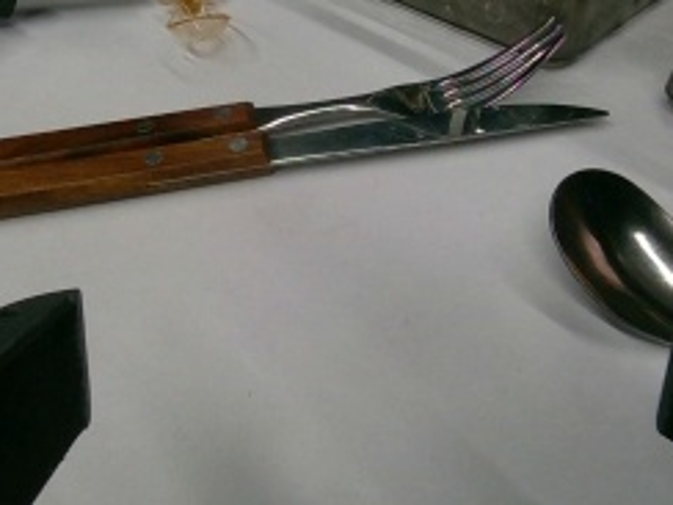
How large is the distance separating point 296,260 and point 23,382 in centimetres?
10.5

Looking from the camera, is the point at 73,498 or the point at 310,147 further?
the point at 310,147

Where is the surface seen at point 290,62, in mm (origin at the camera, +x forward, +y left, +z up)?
(235, 18, 74)

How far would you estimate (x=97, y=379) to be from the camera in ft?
0.489

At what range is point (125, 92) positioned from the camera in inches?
9.16

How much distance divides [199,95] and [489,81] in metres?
0.105

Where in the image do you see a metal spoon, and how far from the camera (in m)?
(633,252), 0.142 m

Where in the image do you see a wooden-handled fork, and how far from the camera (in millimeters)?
(279, 114), 202 millimeters

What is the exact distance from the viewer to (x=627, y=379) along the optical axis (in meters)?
0.136

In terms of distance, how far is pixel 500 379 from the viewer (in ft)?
0.457

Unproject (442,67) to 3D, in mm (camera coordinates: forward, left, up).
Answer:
(224, -39, 68)

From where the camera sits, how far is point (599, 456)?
126mm

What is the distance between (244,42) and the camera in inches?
9.74

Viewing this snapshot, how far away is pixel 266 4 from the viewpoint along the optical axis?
0.268 meters

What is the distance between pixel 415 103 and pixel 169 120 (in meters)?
0.083

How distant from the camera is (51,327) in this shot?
2.85 inches

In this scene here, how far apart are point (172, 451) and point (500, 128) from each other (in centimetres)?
13.5

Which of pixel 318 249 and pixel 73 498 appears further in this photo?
pixel 318 249

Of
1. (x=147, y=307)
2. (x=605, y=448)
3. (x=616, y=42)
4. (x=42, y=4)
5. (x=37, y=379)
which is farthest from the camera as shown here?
(x=42, y=4)
